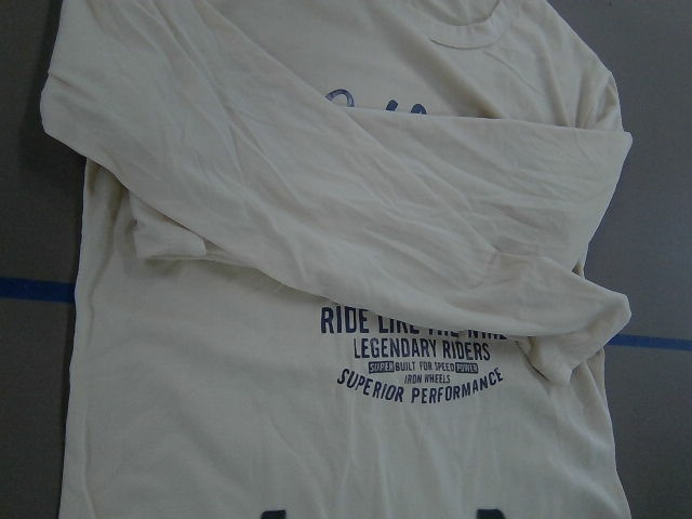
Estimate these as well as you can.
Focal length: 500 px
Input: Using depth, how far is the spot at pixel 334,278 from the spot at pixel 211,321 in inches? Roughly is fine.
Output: 3
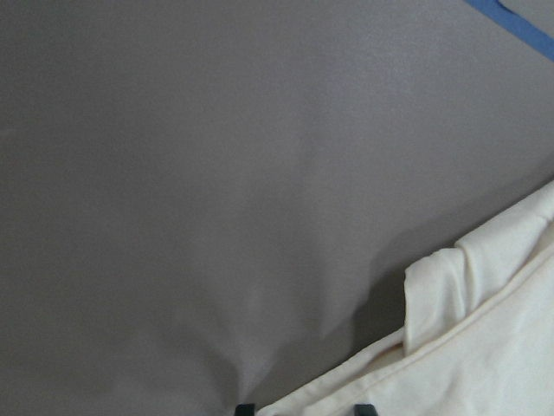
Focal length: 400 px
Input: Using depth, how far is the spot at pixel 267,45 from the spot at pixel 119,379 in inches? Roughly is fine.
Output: 5
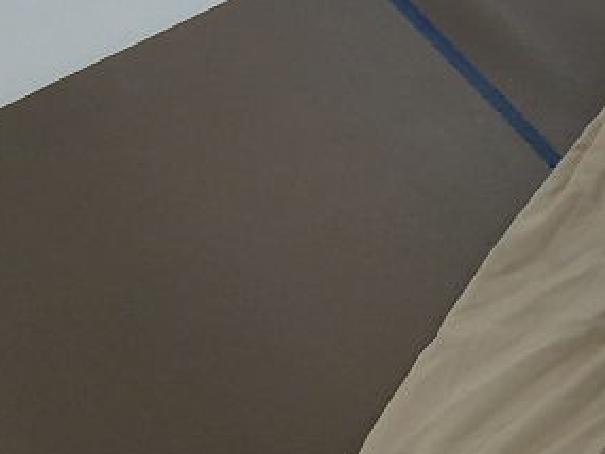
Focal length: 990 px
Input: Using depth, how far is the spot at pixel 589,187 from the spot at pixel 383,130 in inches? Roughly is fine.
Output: 5
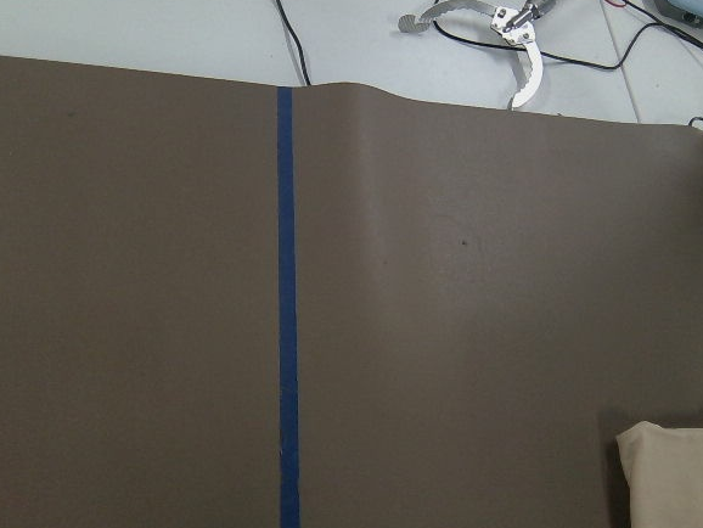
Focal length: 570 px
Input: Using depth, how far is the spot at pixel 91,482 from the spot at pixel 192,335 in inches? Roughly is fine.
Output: 3
